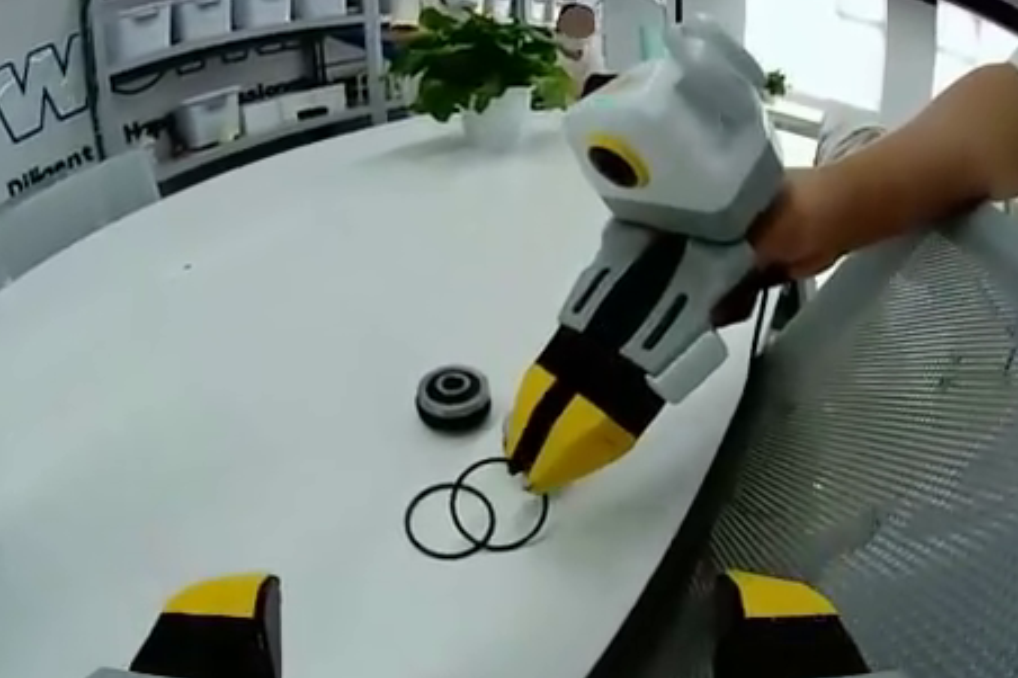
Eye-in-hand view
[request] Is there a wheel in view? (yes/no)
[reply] Yes.
